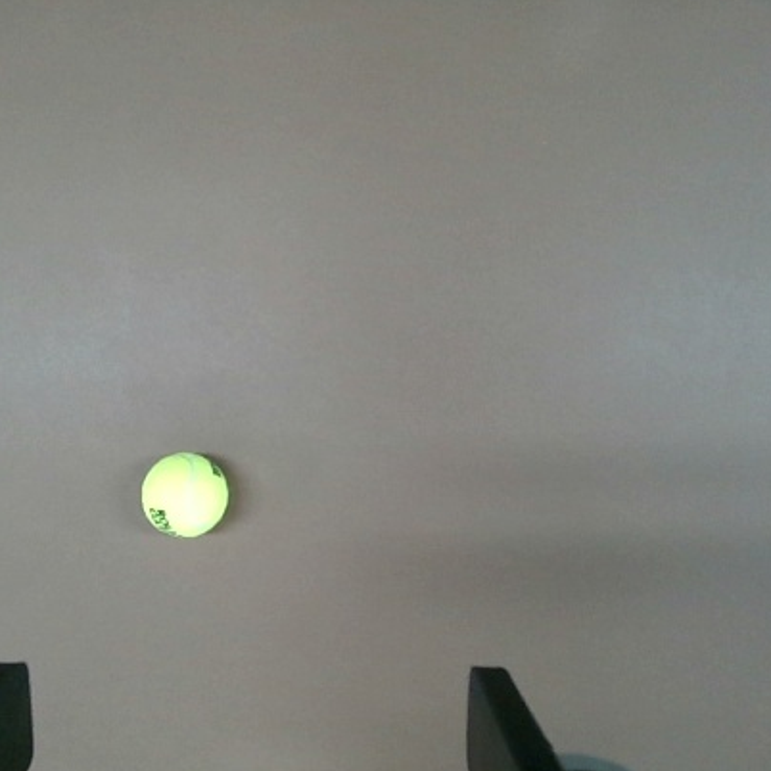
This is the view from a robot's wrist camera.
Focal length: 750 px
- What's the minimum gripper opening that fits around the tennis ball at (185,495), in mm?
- approximately 66 mm
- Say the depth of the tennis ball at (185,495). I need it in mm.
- approximately 578 mm
